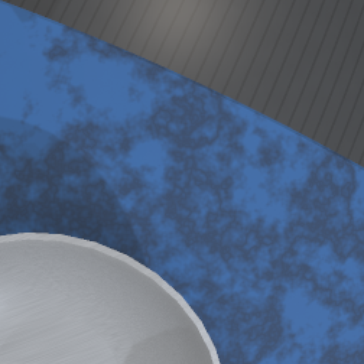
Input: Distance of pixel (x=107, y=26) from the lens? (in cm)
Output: Around 107.1 centimeters.
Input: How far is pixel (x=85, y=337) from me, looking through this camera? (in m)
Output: About 0.248 meters.
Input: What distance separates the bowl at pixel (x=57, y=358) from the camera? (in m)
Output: 0.246 meters from the camera.
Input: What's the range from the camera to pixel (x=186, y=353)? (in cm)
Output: 23.2 centimeters.
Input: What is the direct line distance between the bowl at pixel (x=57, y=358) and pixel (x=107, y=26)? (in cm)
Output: Estimated: 95.0 centimeters.
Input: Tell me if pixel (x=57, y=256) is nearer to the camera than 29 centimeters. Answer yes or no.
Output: Yes
